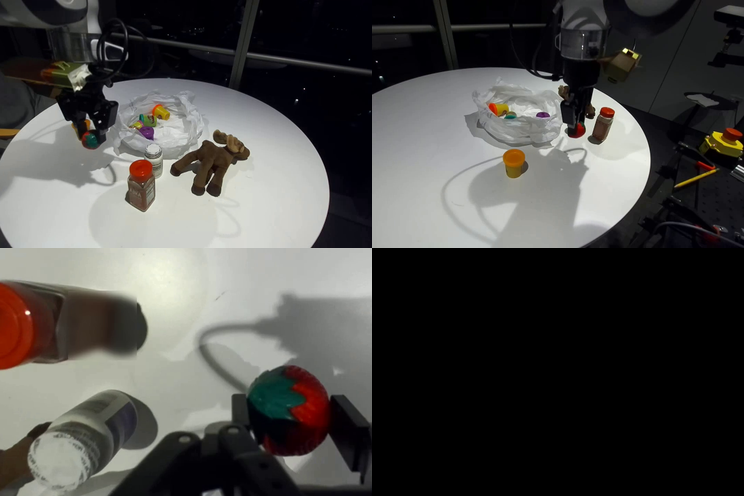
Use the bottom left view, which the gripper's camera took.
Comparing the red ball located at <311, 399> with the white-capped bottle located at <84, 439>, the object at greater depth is the white-capped bottle.
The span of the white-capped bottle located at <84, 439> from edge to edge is 0.045 metres.
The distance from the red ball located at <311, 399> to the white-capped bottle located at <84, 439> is 0.140 metres.
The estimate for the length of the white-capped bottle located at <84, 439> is 0.087 metres.
